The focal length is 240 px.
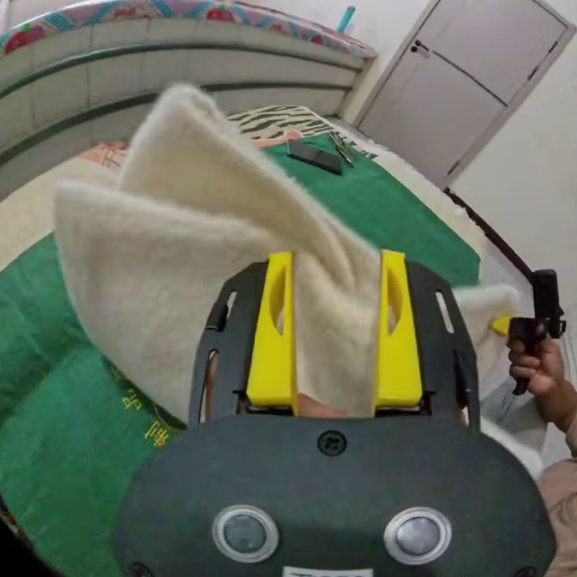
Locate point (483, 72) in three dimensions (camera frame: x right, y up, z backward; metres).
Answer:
(1.372, 1.611, -0.900)

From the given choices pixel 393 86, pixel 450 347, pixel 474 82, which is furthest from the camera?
pixel 393 86

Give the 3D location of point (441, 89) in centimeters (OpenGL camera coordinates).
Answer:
(113.6, 156.3, -119.8)

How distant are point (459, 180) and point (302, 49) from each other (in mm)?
1645

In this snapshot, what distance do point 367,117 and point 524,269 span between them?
2.146 meters

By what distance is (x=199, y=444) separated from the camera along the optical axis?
5.4 centimetres

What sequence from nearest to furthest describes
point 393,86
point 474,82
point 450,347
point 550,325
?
1. point 450,347
2. point 550,325
3. point 474,82
4. point 393,86

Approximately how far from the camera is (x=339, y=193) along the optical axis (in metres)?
0.533

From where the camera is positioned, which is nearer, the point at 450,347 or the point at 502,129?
the point at 450,347

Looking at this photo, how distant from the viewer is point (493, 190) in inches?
55.99

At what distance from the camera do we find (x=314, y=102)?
148.4 cm

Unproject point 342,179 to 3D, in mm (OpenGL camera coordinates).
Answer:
(132, 279, -565)

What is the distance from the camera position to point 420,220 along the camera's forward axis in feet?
1.922

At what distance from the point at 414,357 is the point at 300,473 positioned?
0.161ft

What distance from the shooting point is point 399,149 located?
175.1 centimetres

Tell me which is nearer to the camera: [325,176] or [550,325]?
[550,325]

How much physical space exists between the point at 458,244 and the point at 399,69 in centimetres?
182.0

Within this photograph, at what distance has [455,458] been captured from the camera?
4.0 cm

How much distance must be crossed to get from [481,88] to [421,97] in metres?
0.514

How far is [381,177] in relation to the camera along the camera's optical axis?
636mm

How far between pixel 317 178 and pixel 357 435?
1.882 ft

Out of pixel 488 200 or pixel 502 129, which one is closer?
pixel 502 129

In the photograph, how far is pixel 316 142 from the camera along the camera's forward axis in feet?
2.003
